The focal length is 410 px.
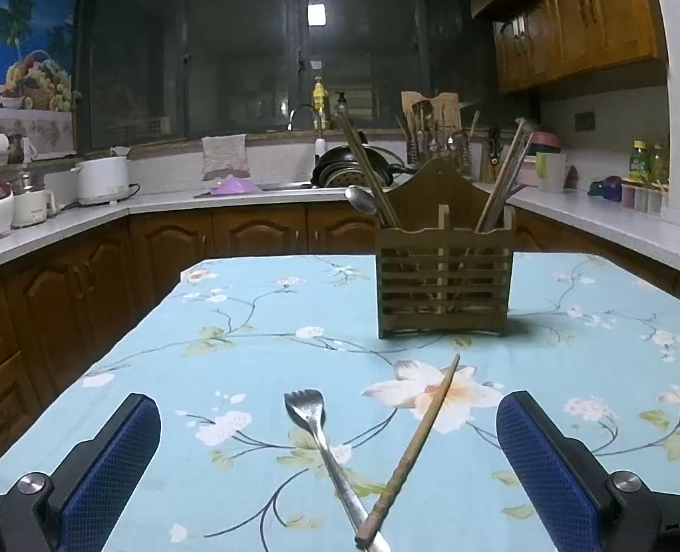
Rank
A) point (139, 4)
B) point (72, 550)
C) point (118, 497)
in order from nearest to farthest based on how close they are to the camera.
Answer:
point (72, 550), point (118, 497), point (139, 4)

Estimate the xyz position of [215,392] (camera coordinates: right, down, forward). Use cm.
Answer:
(-9.9, 9.3, 32.1)

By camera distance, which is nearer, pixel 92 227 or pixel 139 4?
pixel 92 227

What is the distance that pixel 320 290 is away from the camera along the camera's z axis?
57.1 centimetres

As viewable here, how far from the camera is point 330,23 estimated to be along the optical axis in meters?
1.81

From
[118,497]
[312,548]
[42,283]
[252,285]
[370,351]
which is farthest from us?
[42,283]

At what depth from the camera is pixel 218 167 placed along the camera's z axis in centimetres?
185.5

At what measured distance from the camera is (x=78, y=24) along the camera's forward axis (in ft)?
5.76

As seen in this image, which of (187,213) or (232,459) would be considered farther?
(187,213)

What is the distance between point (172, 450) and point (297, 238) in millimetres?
1152

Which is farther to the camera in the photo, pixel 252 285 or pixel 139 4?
pixel 139 4

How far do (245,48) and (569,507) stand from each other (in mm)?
2208

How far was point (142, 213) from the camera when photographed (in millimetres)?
1405

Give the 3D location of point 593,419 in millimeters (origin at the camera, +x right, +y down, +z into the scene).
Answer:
(191, 107, 264)

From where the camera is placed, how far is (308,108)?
191.9 centimetres

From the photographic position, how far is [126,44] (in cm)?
184.0

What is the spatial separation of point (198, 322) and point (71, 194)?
66.23 inches

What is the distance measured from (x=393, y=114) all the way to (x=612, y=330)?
68.11 inches

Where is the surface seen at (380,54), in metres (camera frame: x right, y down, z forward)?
(0.201, -1.073, 1.848)

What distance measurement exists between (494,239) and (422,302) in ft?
0.31

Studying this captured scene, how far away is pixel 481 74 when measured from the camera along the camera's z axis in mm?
1903

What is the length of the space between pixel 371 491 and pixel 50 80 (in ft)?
7.72

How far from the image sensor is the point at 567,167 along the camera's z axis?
1.76 metres
